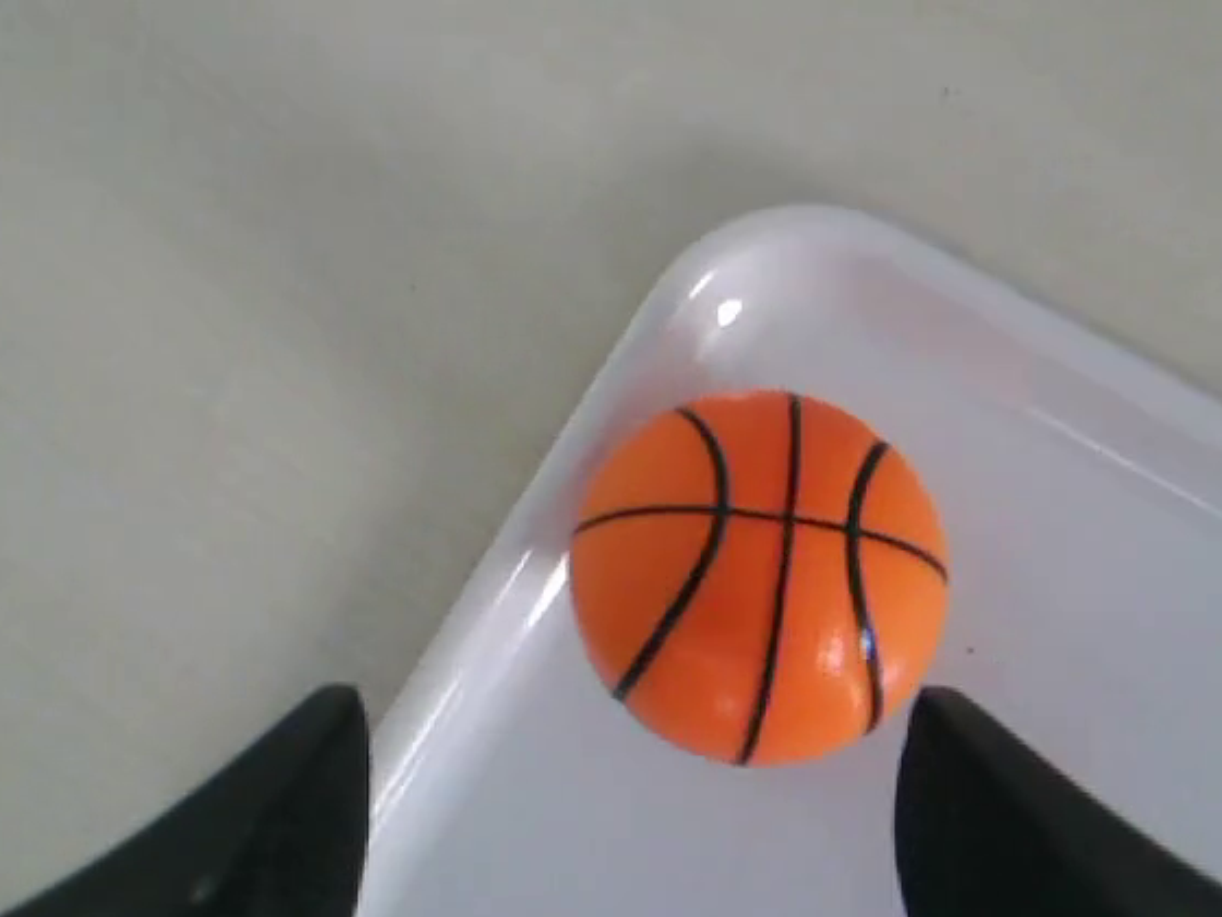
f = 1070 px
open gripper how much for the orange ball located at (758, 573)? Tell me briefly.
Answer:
Roughly 56 mm.
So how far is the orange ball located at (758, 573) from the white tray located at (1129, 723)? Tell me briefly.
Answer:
~84 mm
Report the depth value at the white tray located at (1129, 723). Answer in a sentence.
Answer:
Its depth is about 186 mm.
